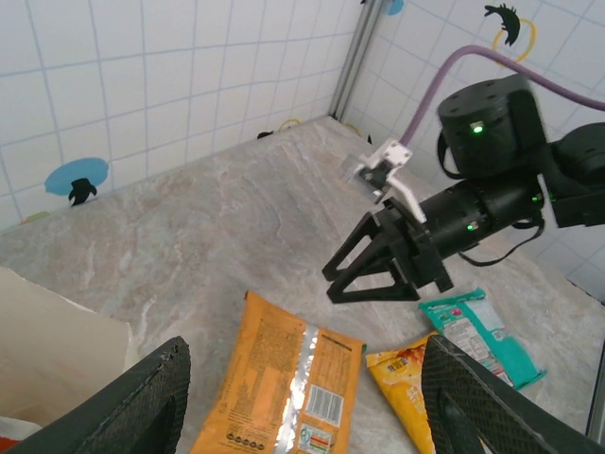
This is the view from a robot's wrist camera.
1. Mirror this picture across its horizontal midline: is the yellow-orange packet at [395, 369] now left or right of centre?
Right.
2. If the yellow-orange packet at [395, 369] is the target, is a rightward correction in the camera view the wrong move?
No.
